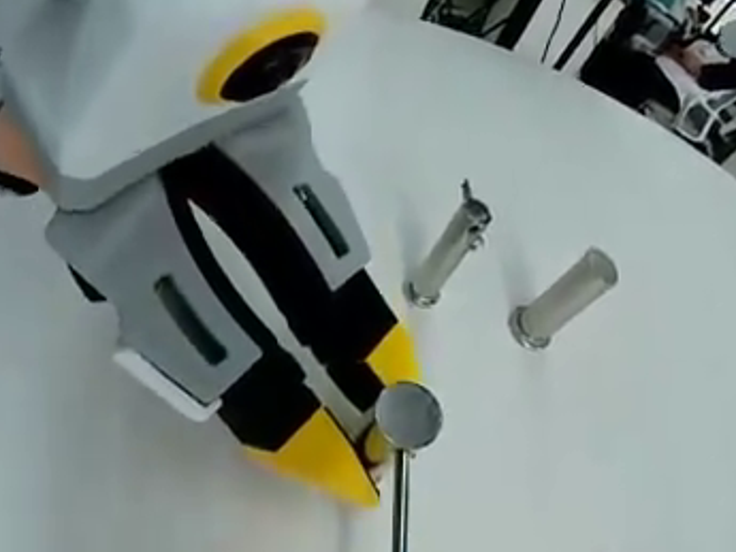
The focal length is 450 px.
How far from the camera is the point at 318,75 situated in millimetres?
319

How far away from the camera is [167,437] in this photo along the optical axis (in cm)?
15.2

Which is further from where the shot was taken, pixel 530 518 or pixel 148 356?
pixel 530 518

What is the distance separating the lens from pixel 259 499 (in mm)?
149

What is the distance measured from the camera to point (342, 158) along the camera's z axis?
26.8cm

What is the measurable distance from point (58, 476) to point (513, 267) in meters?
0.25

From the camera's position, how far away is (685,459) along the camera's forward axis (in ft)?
0.72

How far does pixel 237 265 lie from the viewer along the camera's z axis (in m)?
0.20

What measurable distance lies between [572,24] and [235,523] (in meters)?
2.07

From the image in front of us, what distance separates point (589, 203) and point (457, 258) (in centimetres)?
20.3

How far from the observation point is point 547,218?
296 millimetres

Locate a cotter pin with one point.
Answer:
[400, 510]

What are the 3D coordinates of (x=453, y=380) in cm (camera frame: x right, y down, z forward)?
(3.9, 4.7, 20.2)

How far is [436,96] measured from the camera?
0.35 meters

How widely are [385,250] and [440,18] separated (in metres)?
2.44

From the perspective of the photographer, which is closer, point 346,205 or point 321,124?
point 346,205

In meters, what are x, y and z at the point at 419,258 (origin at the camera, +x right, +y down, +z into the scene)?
(0.027, -0.009, 0.238)

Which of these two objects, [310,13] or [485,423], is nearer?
[310,13]
